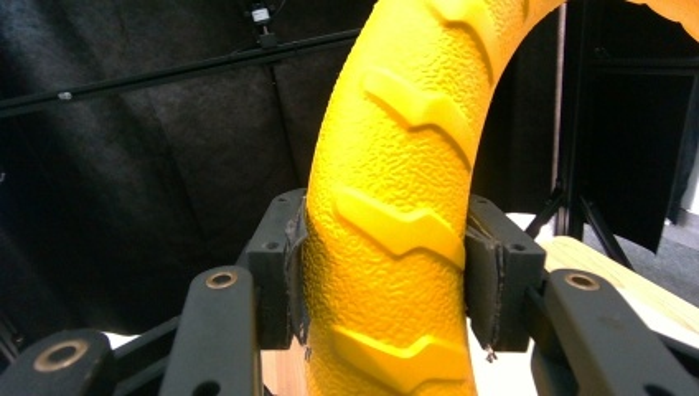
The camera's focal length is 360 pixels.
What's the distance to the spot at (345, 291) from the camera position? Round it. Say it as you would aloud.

Eight centimetres

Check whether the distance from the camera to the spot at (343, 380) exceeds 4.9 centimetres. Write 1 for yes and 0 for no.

1

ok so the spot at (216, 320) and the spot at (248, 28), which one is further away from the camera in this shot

The spot at (248, 28)

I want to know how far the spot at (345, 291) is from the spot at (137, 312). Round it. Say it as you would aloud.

One hundred fifty-three centimetres

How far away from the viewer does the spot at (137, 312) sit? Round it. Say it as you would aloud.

One hundred thirty-two centimetres

